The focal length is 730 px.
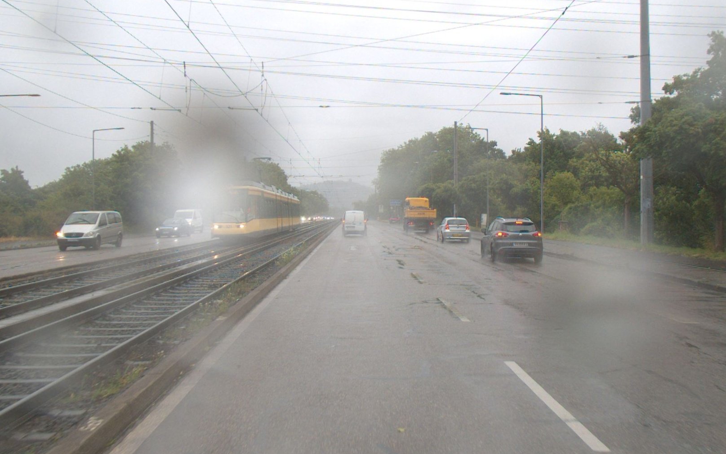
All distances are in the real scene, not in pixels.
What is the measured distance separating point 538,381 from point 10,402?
4831mm

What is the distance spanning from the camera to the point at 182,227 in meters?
58.1

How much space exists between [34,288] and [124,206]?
185ft

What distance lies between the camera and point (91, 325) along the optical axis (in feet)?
36.7

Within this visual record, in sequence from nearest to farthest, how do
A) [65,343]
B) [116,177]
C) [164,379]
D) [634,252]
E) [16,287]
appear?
1. [164,379]
2. [65,343]
3. [16,287]
4. [634,252]
5. [116,177]

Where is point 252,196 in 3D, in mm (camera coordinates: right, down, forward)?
(-6189, -1612, 40654)

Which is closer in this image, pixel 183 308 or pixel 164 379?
pixel 164 379

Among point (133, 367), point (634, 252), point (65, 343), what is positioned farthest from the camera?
point (634, 252)

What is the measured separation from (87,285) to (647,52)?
23.0 meters

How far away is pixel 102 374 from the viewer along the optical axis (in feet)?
24.4

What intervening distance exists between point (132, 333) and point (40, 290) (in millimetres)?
7407

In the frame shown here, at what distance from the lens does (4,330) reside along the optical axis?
9925mm

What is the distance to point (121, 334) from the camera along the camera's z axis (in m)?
10.4

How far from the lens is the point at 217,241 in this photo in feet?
140

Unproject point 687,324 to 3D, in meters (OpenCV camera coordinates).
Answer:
(4.60, 1.31, 10.28)

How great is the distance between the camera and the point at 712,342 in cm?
880

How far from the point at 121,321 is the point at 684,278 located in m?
12.9

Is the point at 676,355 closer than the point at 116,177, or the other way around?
the point at 676,355

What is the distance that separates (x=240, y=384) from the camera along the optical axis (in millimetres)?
6716

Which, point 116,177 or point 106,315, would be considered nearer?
point 106,315

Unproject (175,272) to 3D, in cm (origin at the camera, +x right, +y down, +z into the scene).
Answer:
(-497, 116, 1932)

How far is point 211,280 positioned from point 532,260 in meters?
10.6

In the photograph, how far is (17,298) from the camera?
15.2 m
